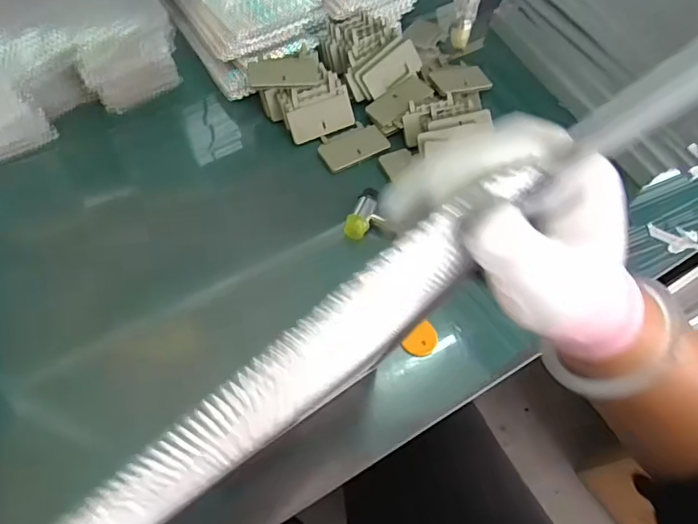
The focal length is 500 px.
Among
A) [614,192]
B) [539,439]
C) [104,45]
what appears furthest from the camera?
[539,439]

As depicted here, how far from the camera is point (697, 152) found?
56.3cm

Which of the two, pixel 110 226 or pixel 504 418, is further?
pixel 504 418

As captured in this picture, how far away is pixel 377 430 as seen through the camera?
1.822 feet

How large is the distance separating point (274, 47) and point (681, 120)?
18.88 inches

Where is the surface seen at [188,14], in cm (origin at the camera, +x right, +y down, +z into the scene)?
(-21.6, -33.1, 66.0)

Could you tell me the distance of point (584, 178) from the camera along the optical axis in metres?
0.196

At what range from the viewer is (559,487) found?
1154 mm

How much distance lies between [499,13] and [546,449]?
93.1 cm

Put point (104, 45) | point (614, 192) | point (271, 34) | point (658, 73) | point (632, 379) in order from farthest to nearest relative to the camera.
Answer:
point (271, 34)
point (104, 45)
point (632, 379)
point (614, 192)
point (658, 73)

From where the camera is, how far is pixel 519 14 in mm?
699

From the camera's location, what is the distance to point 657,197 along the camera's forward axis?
65.2cm

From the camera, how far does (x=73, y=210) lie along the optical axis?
65.8 centimetres

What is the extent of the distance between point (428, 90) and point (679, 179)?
313 millimetres

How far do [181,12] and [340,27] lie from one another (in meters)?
0.218

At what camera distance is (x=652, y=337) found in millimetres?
267

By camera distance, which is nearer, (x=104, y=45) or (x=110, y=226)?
(x=104, y=45)

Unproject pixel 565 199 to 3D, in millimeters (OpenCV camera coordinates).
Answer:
(85, -25, 203)

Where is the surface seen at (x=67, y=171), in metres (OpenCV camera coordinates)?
(-0.371, -0.119, 0.641)

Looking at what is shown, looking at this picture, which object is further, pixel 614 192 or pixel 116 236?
pixel 116 236

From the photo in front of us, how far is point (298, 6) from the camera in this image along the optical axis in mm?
616

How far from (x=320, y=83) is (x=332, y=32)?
8.9 centimetres

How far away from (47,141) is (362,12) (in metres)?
0.441
